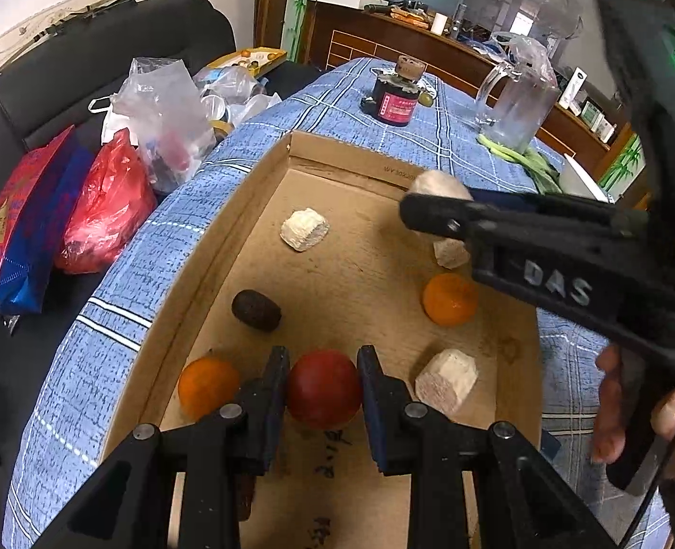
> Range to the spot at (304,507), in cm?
around 11.0cm
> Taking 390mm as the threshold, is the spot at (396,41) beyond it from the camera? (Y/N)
Y
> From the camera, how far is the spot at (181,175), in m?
around 0.548m
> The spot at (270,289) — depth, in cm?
around 17.3cm
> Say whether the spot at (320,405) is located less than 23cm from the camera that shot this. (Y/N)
Y
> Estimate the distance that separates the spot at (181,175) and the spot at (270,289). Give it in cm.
around 52.9cm
